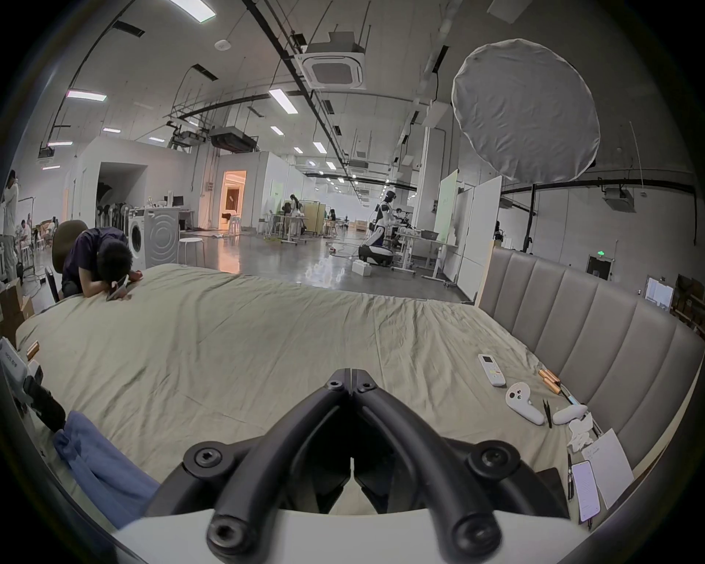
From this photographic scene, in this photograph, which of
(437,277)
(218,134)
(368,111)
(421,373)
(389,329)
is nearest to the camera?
(421,373)

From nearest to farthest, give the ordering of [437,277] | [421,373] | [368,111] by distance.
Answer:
[421,373] < [437,277] < [368,111]

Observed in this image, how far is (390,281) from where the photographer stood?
3.232 meters

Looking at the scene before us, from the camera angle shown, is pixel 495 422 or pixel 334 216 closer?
pixel 495 422

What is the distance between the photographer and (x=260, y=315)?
0.649 m

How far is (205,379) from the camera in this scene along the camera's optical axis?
13.24 inches

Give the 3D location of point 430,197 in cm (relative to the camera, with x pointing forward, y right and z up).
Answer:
(526.6, 216.9, 237.3)

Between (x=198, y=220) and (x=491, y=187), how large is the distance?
8.080 m

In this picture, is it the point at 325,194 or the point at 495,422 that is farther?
the point at 325,194

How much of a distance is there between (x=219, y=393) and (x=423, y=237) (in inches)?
154.76

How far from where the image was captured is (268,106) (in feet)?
15.246

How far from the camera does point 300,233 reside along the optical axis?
6.337 m

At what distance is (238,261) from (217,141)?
16.328 ft

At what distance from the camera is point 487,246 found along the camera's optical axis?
2.318 m

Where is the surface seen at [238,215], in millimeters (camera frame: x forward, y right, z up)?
(6495, -4084, 2393)

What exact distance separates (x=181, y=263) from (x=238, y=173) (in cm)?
593.8

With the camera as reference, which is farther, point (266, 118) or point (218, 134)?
point (266, 118)

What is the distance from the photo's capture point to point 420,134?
540.6 cm

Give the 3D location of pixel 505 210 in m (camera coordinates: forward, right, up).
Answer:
(7.265, 6.722, 3.186)

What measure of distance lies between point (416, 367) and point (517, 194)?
1021.3cm

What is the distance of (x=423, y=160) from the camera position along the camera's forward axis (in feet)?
17.139

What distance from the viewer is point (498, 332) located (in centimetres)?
72.1

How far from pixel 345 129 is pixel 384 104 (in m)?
1.871
